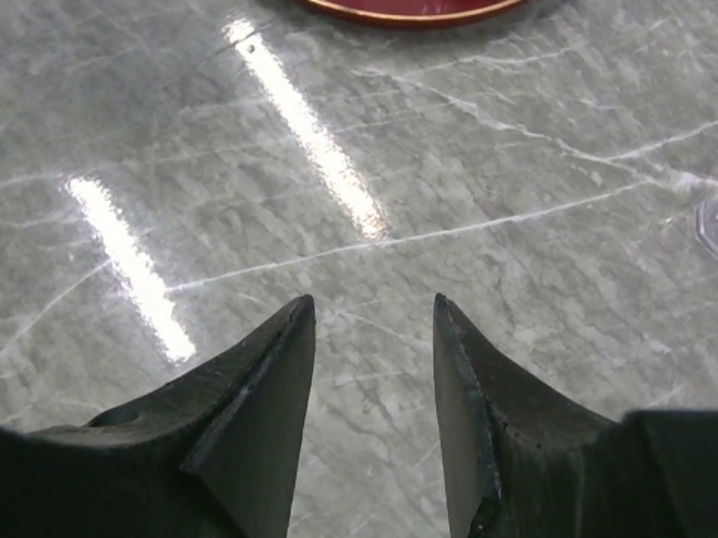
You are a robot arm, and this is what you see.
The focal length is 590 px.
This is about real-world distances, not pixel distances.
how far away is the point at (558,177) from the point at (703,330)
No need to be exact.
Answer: 123mm.
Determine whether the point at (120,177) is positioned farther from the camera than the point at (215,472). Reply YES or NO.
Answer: YES.
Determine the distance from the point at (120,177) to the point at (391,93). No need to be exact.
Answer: 173mm.
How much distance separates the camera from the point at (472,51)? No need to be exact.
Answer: 365mm.
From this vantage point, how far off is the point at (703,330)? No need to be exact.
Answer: 335mm.
